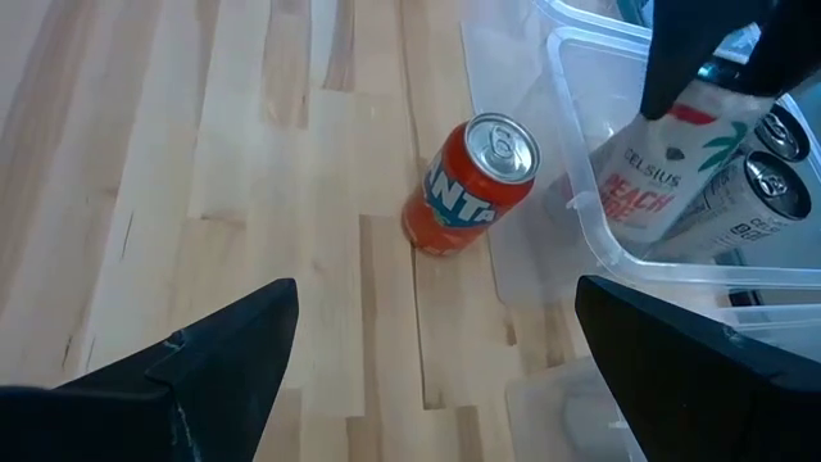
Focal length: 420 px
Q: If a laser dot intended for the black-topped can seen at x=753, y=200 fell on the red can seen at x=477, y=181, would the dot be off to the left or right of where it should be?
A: left
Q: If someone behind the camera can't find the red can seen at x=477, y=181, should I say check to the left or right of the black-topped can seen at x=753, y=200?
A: left
